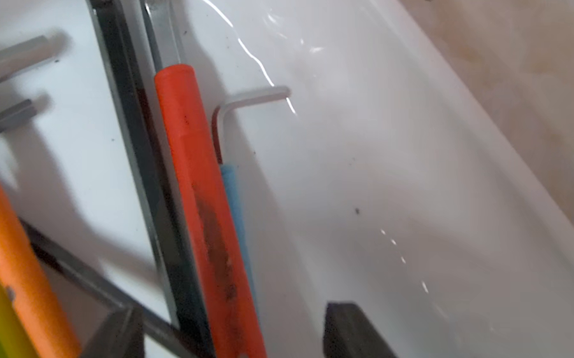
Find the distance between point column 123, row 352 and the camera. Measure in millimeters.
Somewhere near 89 millimeters.
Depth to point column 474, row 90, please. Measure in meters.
About 0.182 meters from the camera.
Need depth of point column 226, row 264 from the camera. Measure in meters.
0.133 meters.
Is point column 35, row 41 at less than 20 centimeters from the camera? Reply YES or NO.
YES
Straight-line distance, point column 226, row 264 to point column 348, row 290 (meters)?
Roughly 0.052 meters in a straight line.
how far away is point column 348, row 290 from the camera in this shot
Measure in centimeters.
Close to 16.5 centimeters.
